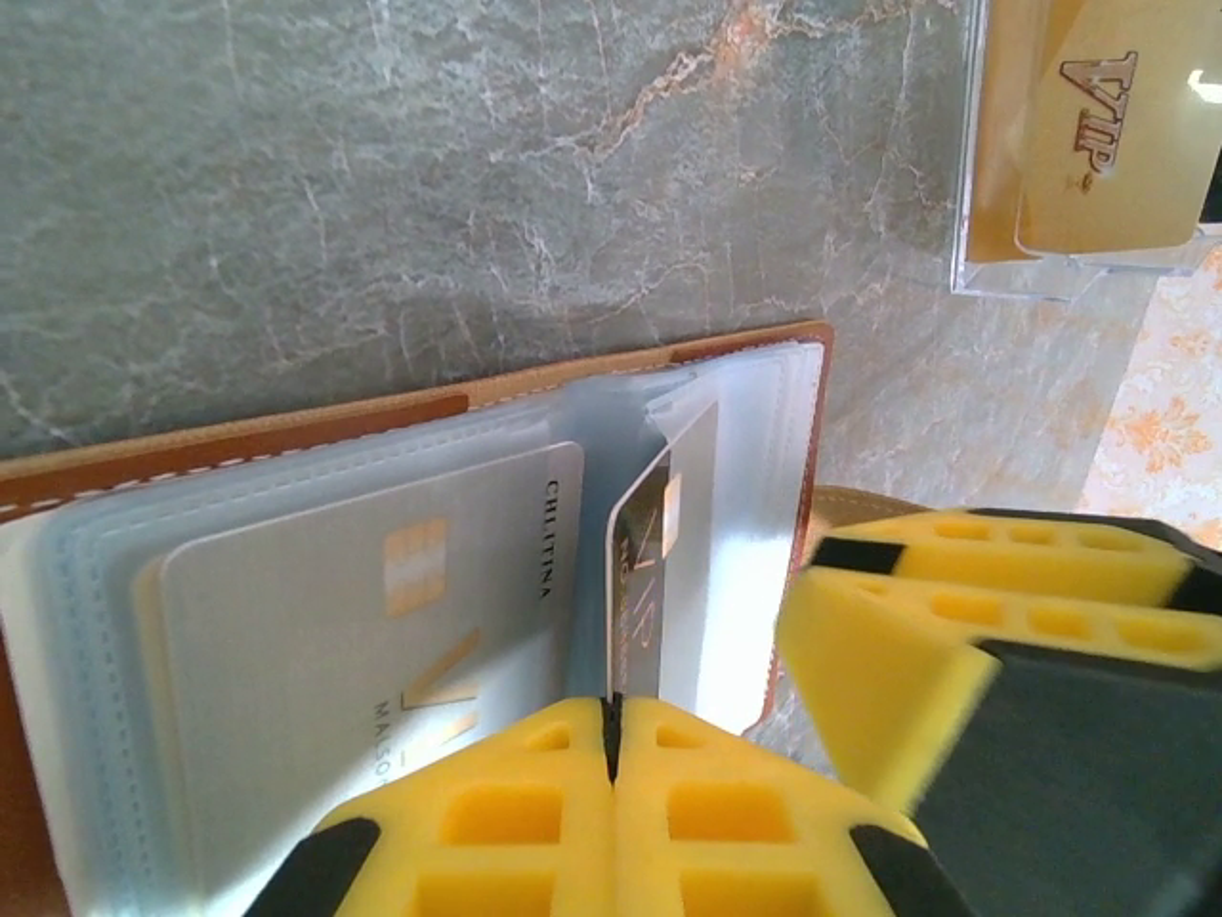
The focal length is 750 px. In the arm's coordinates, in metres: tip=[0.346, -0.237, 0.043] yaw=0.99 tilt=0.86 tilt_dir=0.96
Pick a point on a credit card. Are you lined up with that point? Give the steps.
Credit card: at (642, 556)
Spot straight below the gripper: (517, 676)
Gap right in the image ≈ 0.023 m
Gap up in the image ≈ 0.008 m
Image right, in the arm's axes = (cos(yaw), sin(yaw)) = (cos(0.99), sin(0.99)) = (0.549, 0.836)
Image up, in the arm's axes = (-sin(yaw), cos(yaw)) = (-0.836, 0.549)
Move = gap right × image right + gap up × image up = 0.023 × (0.549, 0.836) + 0.008 × (-0.836, 0.549) = (0.006, 0.024) m
Target = tip + move = (0.346, -0.237) + (0.006, 0.024) = (0.352, -0.213) m
Distance to move = √(0.006² + 0.024²) = 0.025 m
Lined up (within 0.02 m)? 0.025 ≥ 0.02, so no
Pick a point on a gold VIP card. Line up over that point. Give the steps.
Gold VIP card: at (1091, 134)
Spot straight below the gripper: (517, 676)
Gap right in the image ≈ 0.182 m
Gap up in the image ≈ 0.057 m
Image right, in the arm's axes = (cos(yaw), sin(yaw)) = (cos(0.99), sin(0.99)) = (0.549, 0.836)
Image up, in the arm's axes = (-sin(yaw), cos(yaw)) = (-0.836, 0.549)
Move = gap right × image right + gap up × image up = 0.182 × (0.549, 0.836) + 0.057 × (-0.836, 0.549) = (0.052, 0.183) m
Target = tip + move = (0.346, -0.237) + (0.052, 0.183) = (0.398, -0.054) m
Distance to move = √(0.052² + 0.183²) = 0.190 m
Lined up before moving (within 0.02 m)? 0.190 ≥ 0.02, so no
